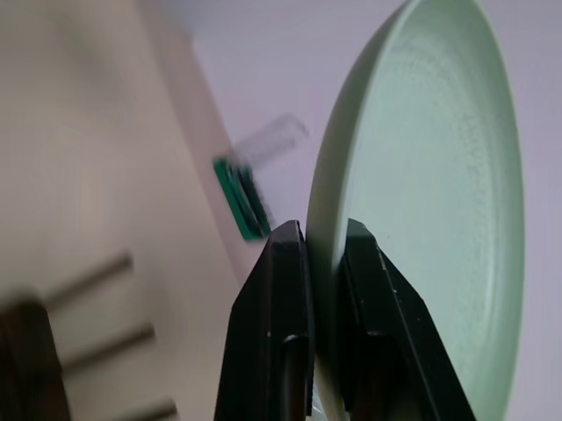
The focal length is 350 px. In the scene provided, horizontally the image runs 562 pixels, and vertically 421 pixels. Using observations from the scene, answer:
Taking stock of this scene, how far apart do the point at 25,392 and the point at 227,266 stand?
0.991 ft

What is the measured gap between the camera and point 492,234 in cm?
20.6

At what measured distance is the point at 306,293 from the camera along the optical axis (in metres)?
0.065

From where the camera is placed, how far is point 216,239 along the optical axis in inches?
19.23

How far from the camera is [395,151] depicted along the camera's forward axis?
5.59 inches

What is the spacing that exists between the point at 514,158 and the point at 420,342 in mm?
189

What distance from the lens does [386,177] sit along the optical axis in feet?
0.453

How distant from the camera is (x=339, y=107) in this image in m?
0.085

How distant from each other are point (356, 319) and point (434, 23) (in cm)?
12.8

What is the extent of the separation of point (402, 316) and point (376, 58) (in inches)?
2.37

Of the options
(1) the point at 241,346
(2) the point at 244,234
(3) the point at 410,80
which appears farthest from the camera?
(2) the point at 244,234

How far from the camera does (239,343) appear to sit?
0.199 feet

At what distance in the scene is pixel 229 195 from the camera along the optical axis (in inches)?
22.93

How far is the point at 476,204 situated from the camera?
0.196m

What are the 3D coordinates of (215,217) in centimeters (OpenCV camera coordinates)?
(-9.2, 1.0, 52.1)

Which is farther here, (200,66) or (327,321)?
(200,66)

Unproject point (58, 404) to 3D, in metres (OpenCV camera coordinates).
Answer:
(-0.121, 0.108, 0.191)

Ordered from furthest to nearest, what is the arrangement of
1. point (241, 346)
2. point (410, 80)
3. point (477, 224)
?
point (477, 224)
point (410, 80)
point (241, 346)

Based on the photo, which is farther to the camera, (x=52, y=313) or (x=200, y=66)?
(x=200, y=66)

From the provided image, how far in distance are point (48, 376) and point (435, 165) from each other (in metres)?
0.237

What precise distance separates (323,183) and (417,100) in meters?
0.096

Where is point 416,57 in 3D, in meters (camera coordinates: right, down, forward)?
(0.057, -0.062, 0.140)
